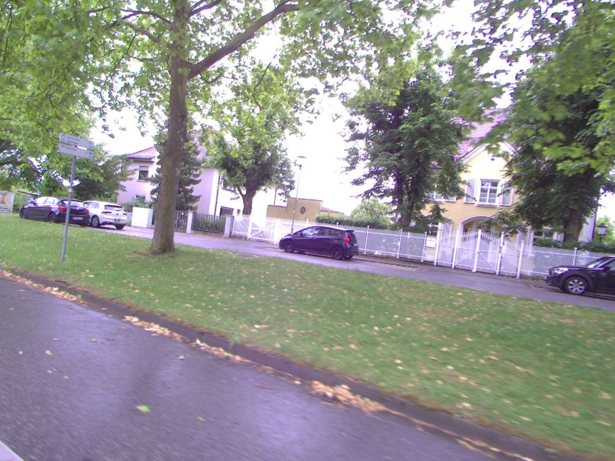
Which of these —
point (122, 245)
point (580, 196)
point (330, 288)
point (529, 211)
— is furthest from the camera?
point (529, 211)

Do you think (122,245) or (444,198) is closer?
(122,245)

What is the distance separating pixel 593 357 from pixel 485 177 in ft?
84.9

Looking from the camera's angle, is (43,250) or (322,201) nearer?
(43,250)

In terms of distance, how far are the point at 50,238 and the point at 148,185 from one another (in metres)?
28.4

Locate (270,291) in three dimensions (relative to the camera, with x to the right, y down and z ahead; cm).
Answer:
(-76, 121, 798)

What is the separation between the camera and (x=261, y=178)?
26527 millimetres

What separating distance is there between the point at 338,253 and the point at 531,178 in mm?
13423

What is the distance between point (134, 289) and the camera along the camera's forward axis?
736 centimetres

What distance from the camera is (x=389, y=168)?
23.1 meters

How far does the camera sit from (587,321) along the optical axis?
7.96 meters

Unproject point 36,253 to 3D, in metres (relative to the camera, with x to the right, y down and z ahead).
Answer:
(-7.13, 0.57, 10.03)

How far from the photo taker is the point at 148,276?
331 inches

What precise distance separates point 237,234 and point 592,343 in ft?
75.3

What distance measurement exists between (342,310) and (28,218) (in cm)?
2047

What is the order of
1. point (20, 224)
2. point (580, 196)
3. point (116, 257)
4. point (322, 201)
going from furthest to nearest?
point (322, 201) → point (580, 196) → point (20, 224) → point (116, 257)

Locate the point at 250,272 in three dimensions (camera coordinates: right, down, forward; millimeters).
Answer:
(-1401, 997, 9600)

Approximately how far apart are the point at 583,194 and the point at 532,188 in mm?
3911

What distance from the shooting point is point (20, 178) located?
109 feet

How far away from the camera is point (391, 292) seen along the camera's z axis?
29.7ft

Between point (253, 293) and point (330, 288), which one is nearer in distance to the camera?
point (253, 293)

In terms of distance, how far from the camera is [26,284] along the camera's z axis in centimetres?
749

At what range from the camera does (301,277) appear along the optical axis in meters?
9.69
